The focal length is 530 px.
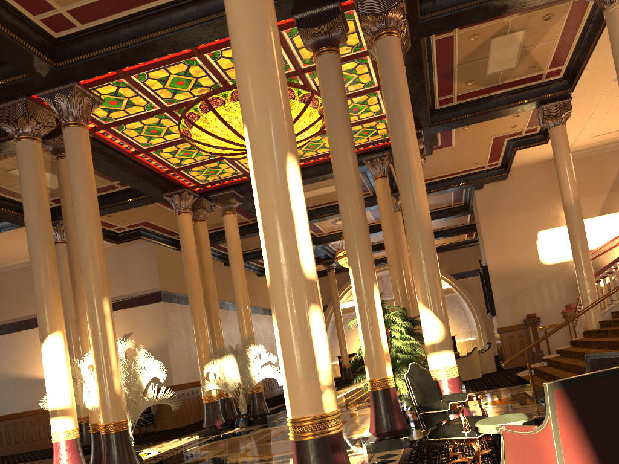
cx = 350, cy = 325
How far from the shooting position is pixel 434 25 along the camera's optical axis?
7798 mm

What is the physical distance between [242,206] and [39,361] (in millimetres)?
8941

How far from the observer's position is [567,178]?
11.3 meters

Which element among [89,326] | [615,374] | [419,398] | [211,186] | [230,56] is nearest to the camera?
[615,374]

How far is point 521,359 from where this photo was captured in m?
16.7

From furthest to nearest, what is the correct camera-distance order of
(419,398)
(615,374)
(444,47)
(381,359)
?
1. (444,47)
2. (381,359)
3. (419,398)
4. (615,374)

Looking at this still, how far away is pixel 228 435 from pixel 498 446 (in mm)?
7789

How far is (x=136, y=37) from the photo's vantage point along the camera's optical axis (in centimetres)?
705

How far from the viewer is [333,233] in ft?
68.2

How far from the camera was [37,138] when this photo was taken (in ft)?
26.4

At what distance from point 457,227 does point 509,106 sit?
496 inches

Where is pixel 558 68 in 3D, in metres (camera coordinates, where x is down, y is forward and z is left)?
(-5.10, 10.42, -4.05)

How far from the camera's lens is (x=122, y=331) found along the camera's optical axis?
662 inches

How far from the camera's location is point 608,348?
8.74 meters

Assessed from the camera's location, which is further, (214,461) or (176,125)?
(176,125)

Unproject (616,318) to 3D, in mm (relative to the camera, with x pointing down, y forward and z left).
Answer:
(-155, 10832, -5481)

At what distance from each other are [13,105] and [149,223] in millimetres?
7926

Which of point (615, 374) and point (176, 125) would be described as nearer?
point (615, 374)

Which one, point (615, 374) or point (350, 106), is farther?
point (350, 106)

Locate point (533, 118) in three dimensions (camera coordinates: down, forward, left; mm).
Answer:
(-5041, 12762, -4363)

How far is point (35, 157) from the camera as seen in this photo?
26.1 feet

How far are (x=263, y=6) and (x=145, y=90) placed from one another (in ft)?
19.7

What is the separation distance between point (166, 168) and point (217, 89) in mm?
3529
